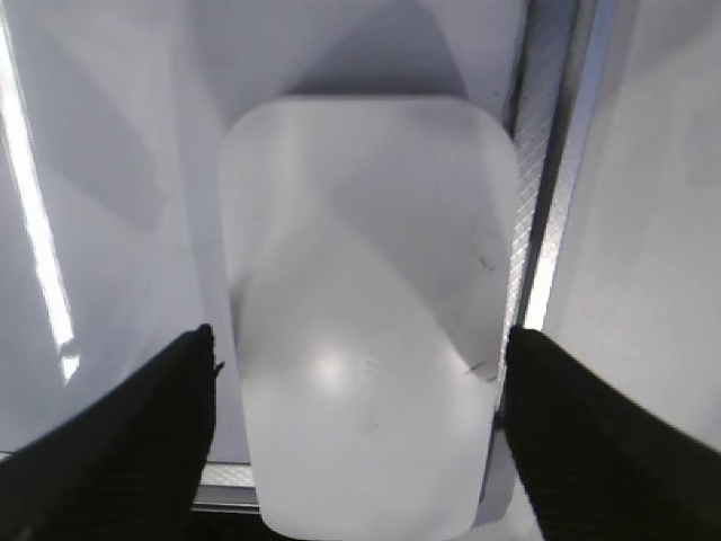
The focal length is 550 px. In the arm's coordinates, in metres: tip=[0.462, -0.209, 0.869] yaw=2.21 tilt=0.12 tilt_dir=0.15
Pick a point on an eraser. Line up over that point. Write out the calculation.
Eraser: pixel (366, 283)
Spot straight below the gripper: (358, 346)
Error right in the image ≈ 0.001 m
Error up in the image ≈ 0.015 m
Image right, in the arm's axes = (cos(yaw), sin(yaw)) = (cos(2.21), sin(2.21)) = (-0.597, 0.803)
Image up, in the arm's axes = (-sin(yaw), cos(yaw)) = (-0.803, -0.597)
Move = error right · image right + error up · image up = 0.001 · (-0.597, 0.803) + 0.015 · (-0.803, -0.597) = (-0.013, -0.008) m
Goal = tip + move = (0.462, -0.209) + (-0.013, -0.008) = (0.449, -0.217) m
Length of the move = √((-0.013)² + (-0.008)²) = 0.015 m
Lined up already (within 0.02 m)? 0.015 < 0.02, so yes
